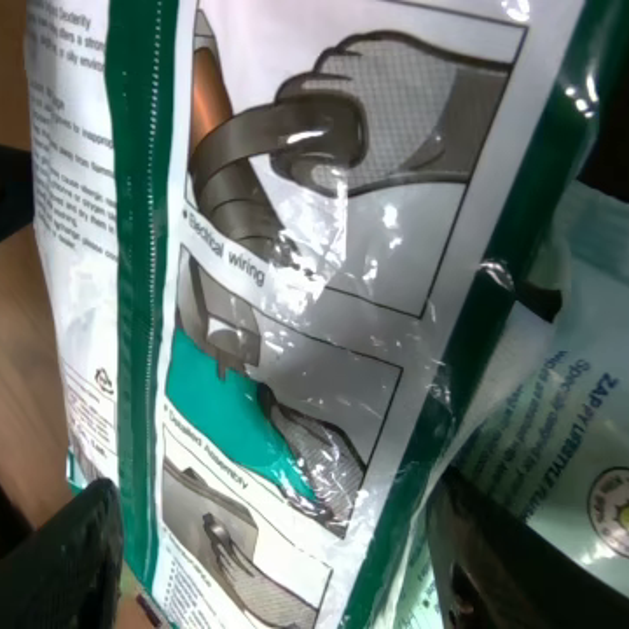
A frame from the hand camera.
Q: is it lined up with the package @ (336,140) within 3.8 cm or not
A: Nope
